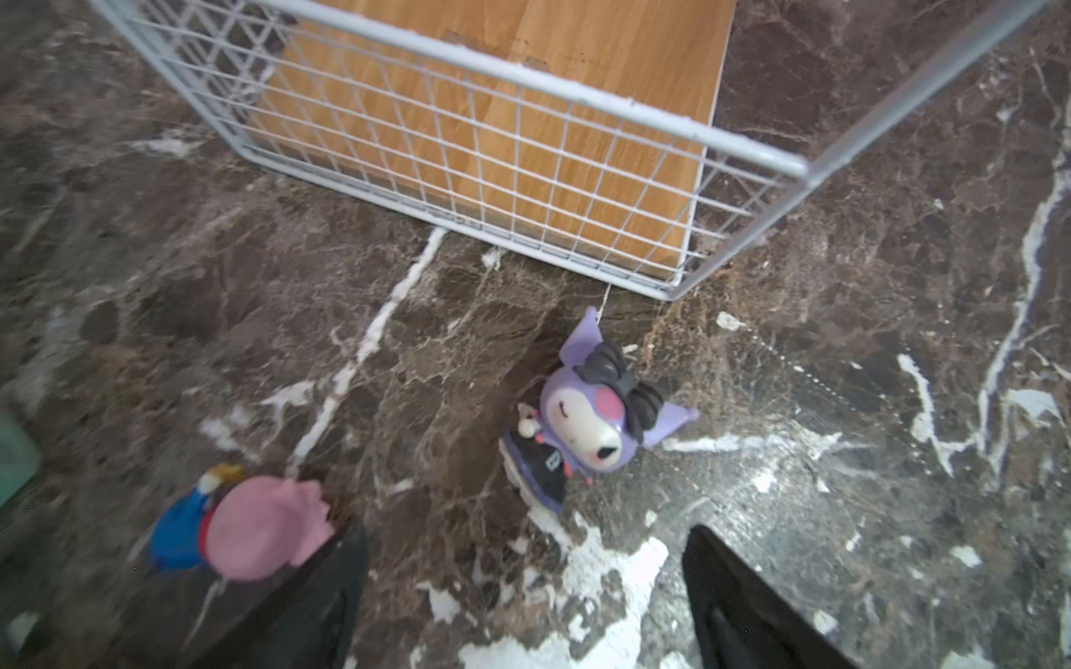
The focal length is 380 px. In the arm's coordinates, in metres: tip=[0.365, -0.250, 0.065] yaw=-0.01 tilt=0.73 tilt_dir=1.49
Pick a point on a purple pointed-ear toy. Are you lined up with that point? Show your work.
Purple pointed-ear toy: pixel (592, 422)
Spot straight below the gripper: (516, 509)
Error right in the image ≈ 0.023 m
Error up in the image ≈ 0.029 m
Image right, in the arm's axes = (cos(yaw), sin(yaw)) = (cos(-0.01), sin(-0.01)) = (1.000, -0.010)
Image up, in the arm's axes = (-sin(yaw), cos(yaw)) = (0.010, 1.000)
Move = error right × image right + error up × image up = 0.023 × (1.000, -0.010) + 0.029 × (0.010, 1.000) = (0.023, 0.029) m
Target = tip + move = (0.365, -0.250) + (0.023, 0.029) = (0.388, -0.221) m
Length of the move = √(0.023² + 0.029²) = 0.037 m
Lined up (within 0.02 m)? 0.037 ≥ 0.02, so no
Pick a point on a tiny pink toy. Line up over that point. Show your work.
Tiny pink toy: pixel (261, 527)
Spot straight below the gripper: (516, 509)
Error right in the image ≈ -0.082 m
Error up in the image ≈ 0.000 m
Image right, in the arm's axes = (cos(yaw), sin(yaw)) = (cos(-0.01), sin(-0.01)) = (1.000, -0.010)
Image up, in the arm's axes = (-sin(yaw), cos(yaw)) = (0.010, 1.000)
Move = error right × image right + error up × image up = -0.082 × (1.000, -0.010) + 0.000 × (0.010, 1.000) = (-0.082, 0.001) m
Target = tip + move = (0.365, -0.250) + (-0.082, 0.001) = (0.283, -0.249) m
Length of the move = √((-0.082)² + 0.001²) = 0.082 m
Already lined up (within 0.02 m)? 0.082 ≥ 0.02, so no
